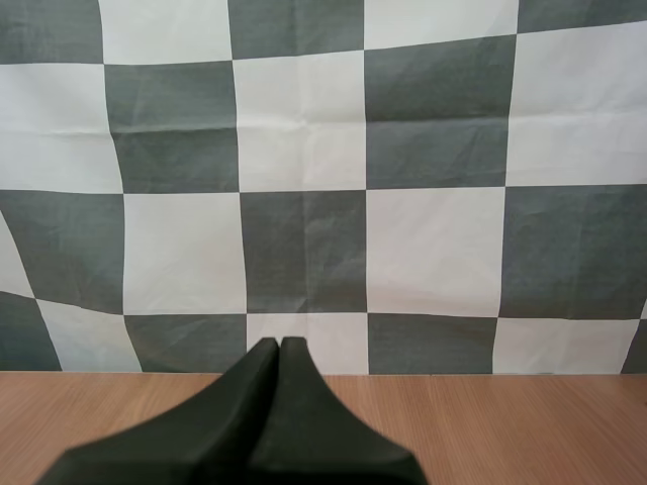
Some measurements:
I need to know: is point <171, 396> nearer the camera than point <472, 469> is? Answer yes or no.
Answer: No
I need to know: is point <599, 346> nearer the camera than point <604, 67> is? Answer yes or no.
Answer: No
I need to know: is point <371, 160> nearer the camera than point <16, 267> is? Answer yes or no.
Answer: Yes
